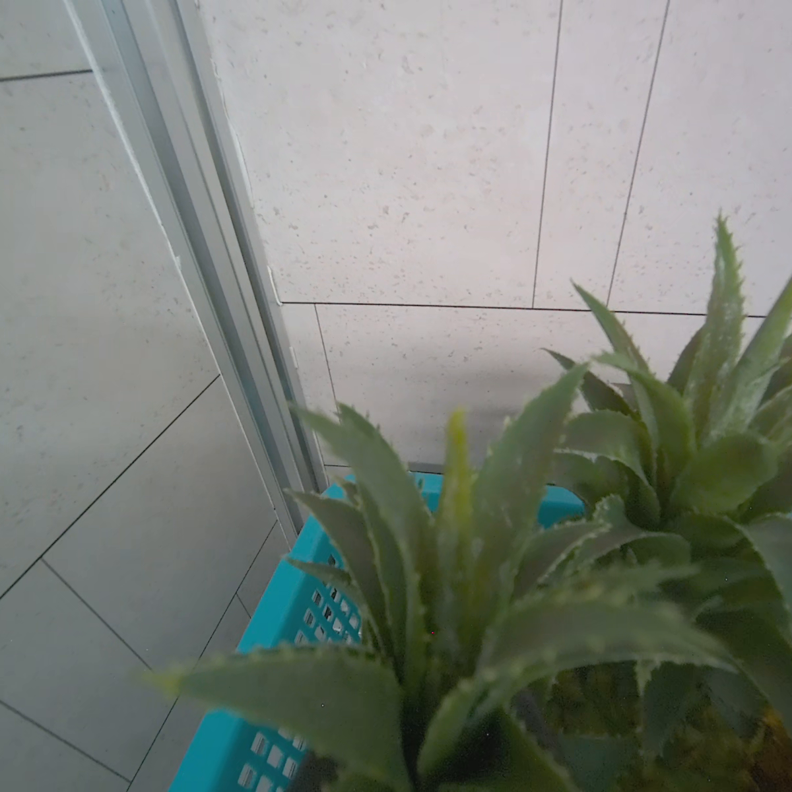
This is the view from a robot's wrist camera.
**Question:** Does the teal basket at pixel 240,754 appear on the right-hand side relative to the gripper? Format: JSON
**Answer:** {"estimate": false}

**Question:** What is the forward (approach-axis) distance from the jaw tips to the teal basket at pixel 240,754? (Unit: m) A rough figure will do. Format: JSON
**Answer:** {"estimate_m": 0.04}

